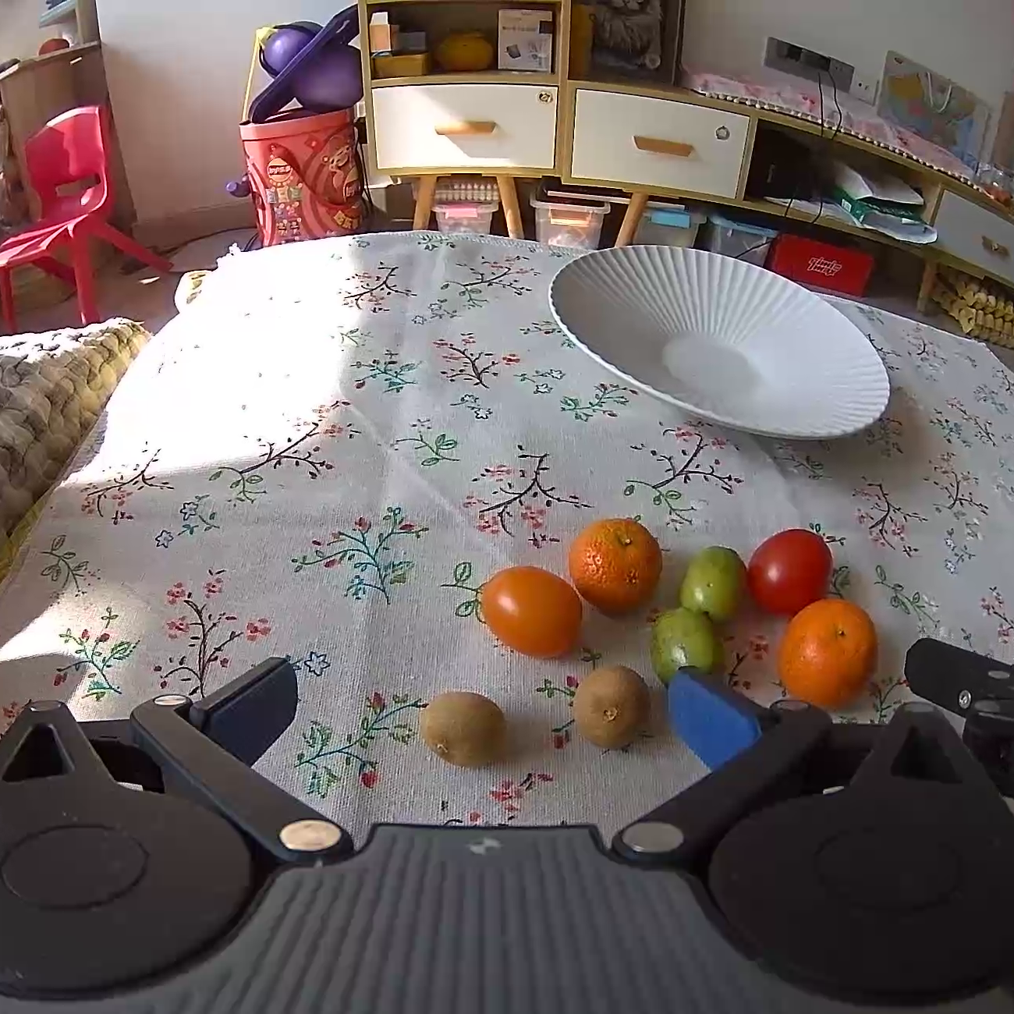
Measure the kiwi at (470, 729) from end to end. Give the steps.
Physical size: about 2.7 cm
Edge pixels: (419, 726), (505, 732)
Size in the image = sqrt((505 - 419)^2 + (732 - 726)^2) = 86 px
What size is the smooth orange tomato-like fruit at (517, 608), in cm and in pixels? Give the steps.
Physical size: about 3.5 cm
Edge pixels: (481, 602), (581, 620)
Size in the image = sqrt((581 - 481)^2 + (620 - 602)^2) = 102 px
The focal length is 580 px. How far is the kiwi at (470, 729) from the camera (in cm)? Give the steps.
Depth = focal length * physical size / size in the image = 580 * 2.7 / 86 = 18.2 cm
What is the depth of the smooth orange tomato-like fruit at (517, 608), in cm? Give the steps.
Depth = focal length * physical size / size in the image = 580 * 3.5 / 102 = 19.9 cm
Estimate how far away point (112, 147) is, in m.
1.071
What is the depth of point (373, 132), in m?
0.919
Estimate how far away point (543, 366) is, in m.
0.328
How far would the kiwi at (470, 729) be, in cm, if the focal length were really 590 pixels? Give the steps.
Depth = focal length * physical size / size in the image = 590 * 2.7 / 86 = 18.5 cm
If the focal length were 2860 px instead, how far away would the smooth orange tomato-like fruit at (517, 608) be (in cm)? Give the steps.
Depth = focal length * physical size / size in the image = 2860 * 3.5 / 102 = 98.1 cm
